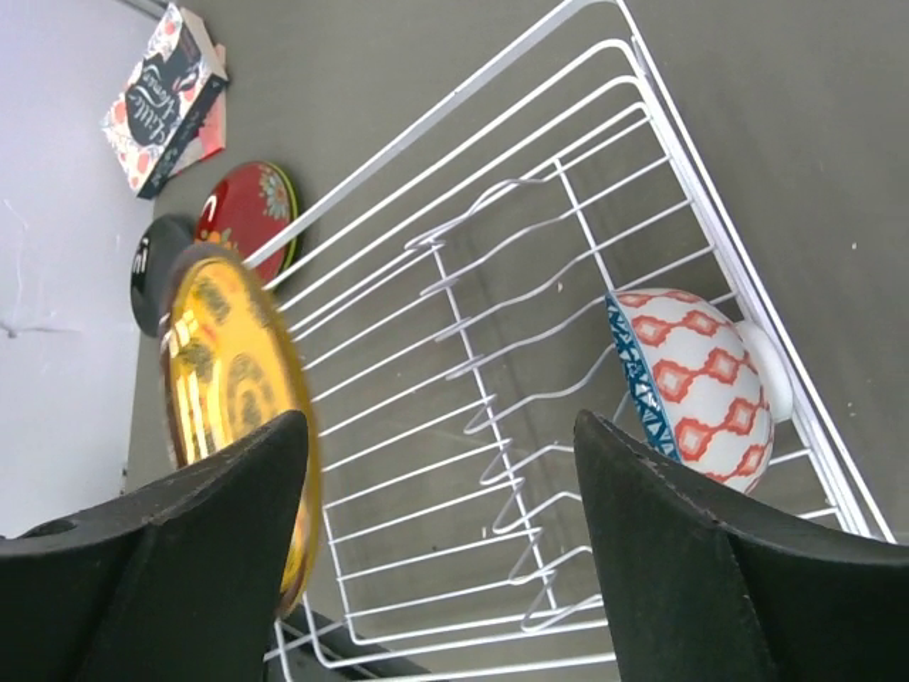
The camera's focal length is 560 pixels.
1. What is the lateral distance, with direction, from the gripper tips to the patterned bowl at x=708, y=380?
A) right: 103 mm
B) left: 103 mm
A)
2. Would the gripper still be short of the patterned bowl at x=708, y=380 after advancing 33 mm in the direction it points?
A) Yes
B) No
A)
